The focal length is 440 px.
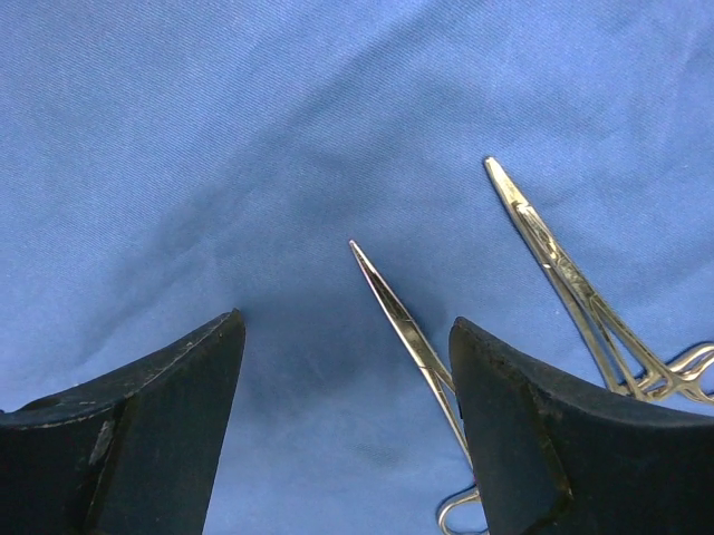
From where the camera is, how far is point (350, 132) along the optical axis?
0.430 ft

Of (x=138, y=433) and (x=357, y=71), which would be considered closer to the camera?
(x=138, y=433)

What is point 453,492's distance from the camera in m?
0.196

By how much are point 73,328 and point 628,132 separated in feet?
0.652

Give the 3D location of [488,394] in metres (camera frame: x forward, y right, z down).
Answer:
(0.107, 0.034, 0.030)

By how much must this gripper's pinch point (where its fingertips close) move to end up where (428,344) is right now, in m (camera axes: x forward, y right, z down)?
(0.014, 0.032, 0.009)

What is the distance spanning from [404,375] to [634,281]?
0.088 m

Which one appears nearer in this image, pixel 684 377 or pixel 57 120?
pixel 57 120

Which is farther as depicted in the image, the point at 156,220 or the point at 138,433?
the point at 156,220

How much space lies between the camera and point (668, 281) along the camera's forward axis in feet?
0.499

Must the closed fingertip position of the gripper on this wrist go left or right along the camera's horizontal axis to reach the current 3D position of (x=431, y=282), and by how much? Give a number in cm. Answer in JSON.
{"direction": "right", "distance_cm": 3.1}

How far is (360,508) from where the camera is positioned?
0.658ft

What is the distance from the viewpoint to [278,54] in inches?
4.81

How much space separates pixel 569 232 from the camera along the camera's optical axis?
144mm

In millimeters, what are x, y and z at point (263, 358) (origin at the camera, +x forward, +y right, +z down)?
(165, -32, 33)

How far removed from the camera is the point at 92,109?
129 mm

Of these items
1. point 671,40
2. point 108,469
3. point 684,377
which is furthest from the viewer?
point 684,377

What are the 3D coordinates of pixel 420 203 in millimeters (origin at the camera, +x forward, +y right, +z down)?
(141, 23, -22)

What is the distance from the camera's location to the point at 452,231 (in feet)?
0.475

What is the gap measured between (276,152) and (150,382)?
3.02 inches

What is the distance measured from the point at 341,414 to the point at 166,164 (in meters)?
0.114

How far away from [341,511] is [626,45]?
8.21 inches

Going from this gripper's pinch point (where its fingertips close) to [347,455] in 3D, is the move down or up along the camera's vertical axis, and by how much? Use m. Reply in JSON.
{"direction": "down", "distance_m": 0.060}

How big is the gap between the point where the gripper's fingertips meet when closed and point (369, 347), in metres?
0.020

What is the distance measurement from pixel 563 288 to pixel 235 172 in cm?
11.8

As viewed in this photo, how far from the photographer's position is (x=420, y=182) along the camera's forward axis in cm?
13.8

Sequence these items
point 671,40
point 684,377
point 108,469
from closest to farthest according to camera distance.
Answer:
1. point 108,469
2. point 671,40
3. point 684,377
